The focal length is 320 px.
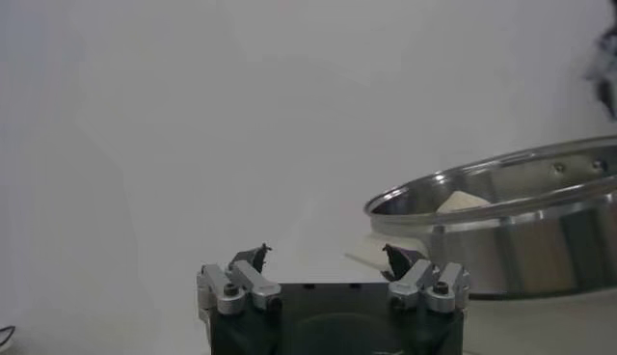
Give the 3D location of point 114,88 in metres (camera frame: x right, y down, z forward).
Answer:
(-0.339, -0.156, 0.544)

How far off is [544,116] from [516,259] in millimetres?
766

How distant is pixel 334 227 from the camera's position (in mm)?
645

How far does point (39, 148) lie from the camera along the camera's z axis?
1.698ft

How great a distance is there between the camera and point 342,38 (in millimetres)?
653

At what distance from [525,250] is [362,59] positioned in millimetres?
539

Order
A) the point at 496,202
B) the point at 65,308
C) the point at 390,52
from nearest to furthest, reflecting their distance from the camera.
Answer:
the point at 496,202 < the point at 65,308 < the point at 390,52

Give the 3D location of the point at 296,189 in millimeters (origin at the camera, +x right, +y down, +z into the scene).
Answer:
(-27, 21, 626)

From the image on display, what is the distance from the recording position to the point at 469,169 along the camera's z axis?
45.2cm

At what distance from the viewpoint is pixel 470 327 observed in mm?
250

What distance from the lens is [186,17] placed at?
57.3 cm

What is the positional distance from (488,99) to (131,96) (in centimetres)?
76.5

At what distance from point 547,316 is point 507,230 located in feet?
0.22

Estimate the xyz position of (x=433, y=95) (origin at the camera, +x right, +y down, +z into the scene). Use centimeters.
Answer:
(27.6, -18.8, 70.9)

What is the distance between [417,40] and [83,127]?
68.3cm

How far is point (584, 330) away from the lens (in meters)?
0.22

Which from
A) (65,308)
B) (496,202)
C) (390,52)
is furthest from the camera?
(390,52)

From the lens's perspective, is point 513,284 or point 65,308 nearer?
point 513,284

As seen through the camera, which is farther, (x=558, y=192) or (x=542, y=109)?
(x=542, y=109)

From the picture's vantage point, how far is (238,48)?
59.7 centimetres

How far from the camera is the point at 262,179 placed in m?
0.61

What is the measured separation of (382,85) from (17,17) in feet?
2.13

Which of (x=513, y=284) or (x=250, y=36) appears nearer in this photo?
(x=513, y=284)
